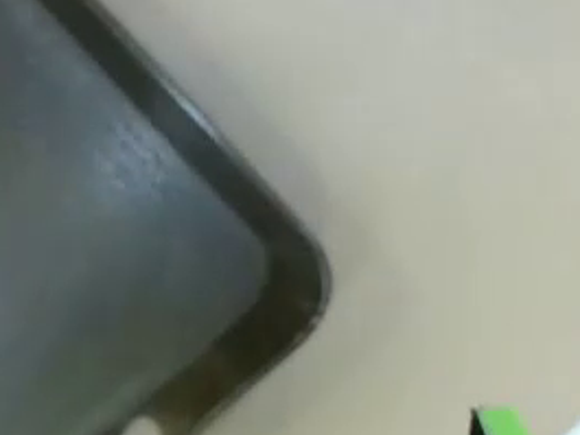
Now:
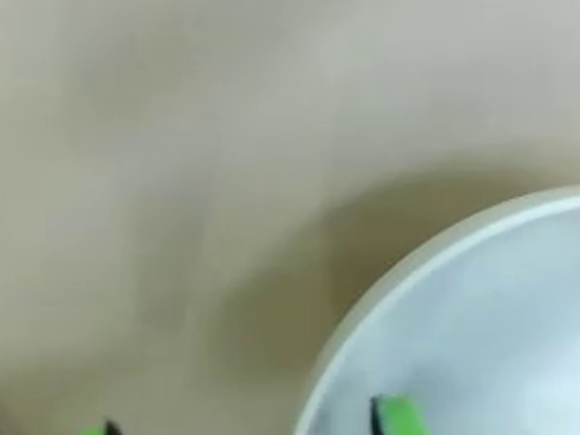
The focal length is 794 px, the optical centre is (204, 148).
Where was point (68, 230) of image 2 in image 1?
out of view
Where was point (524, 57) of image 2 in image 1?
out of view
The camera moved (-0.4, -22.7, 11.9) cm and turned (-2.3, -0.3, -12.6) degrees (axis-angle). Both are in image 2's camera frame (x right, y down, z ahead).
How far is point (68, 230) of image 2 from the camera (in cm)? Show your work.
Match in image 1: out of view, so can't triangulate
Depth by eye ≈ 16.4 cm
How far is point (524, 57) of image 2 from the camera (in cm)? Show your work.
Match in image 1: out of view, so can't triangulate
Depth by eye ≈ 16.5 cm
